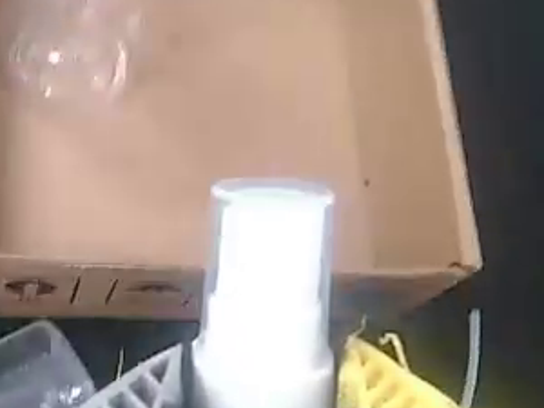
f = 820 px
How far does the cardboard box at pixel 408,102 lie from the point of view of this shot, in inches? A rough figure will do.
The distance from the camera to the cardboard box at pixel 408,102 is 11 in.
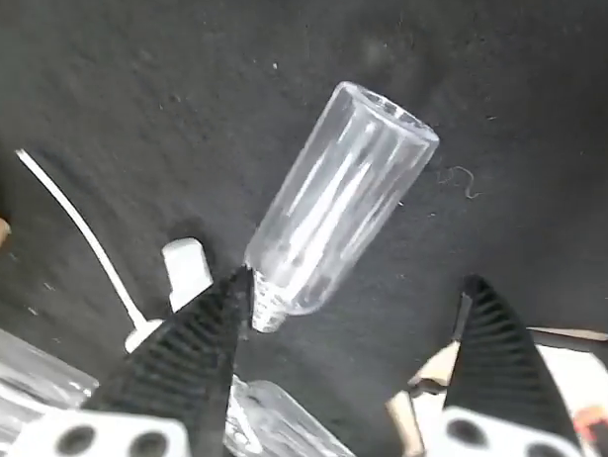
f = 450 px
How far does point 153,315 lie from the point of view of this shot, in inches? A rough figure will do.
The distance from the camera to point 153,315 is 9 in.
